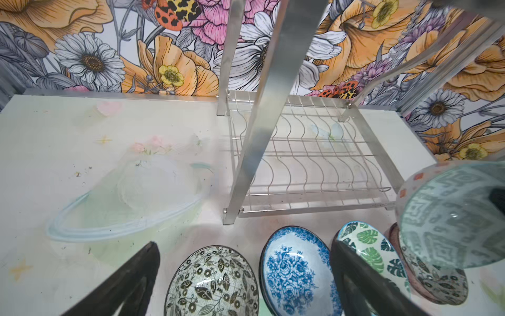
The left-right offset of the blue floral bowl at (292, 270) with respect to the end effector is 3.0 inches to the right.
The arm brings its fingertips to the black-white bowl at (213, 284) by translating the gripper 1.9 inches to the left, 8.1 inches down and 3.9 inches forward.
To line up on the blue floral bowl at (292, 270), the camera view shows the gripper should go down.
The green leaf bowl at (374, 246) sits 12.1 inches from the camera.
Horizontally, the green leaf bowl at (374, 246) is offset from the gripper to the right.
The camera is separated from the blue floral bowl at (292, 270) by 11.2 inches.
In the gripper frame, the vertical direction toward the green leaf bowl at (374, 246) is down.
